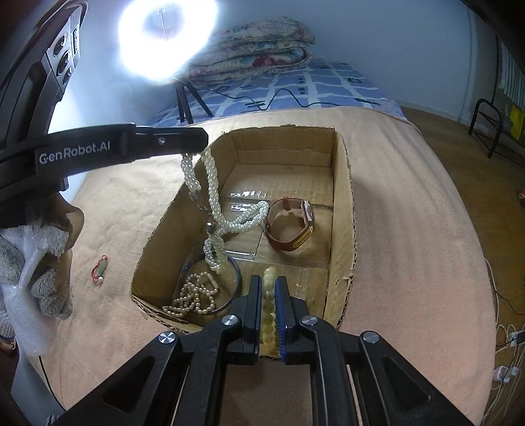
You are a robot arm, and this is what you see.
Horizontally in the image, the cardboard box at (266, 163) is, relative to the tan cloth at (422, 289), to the left.
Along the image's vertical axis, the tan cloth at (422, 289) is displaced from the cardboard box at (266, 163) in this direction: down.
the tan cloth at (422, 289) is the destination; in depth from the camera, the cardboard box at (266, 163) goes closer
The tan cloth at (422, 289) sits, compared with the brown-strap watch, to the right in the photo.
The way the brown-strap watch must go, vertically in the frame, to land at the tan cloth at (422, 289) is down.
